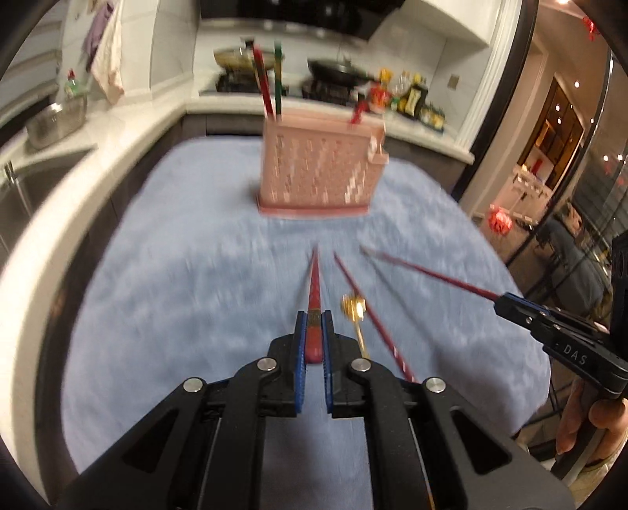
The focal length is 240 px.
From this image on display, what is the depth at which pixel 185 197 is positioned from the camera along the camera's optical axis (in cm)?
34.2

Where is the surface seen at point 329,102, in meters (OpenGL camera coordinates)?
(0.063, 0.625, -0.852)

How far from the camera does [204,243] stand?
280 mm

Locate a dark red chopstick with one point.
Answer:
(314, 284)

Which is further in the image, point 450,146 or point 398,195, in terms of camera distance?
point 450,146

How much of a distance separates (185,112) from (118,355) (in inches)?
31.43

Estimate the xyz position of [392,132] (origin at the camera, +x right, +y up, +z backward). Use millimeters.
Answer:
(316, 492, -846)

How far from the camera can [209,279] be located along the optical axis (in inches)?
9.68

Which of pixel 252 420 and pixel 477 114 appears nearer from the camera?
pixel 252 420

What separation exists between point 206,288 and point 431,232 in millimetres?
372

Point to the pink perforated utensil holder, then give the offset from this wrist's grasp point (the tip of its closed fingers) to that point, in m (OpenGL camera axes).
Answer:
(320, 172), offset (0.009, 0.145, -0.182)

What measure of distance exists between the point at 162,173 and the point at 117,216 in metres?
0.126

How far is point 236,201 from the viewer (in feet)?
1.161

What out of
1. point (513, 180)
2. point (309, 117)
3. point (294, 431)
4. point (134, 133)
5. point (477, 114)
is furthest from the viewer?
point (513, 180)

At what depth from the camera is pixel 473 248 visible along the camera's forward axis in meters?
0.396

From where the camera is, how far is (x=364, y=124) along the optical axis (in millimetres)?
330

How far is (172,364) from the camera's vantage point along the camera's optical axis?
0.173 meters

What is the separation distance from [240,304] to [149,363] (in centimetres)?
11.3

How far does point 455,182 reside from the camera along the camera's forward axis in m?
1.102
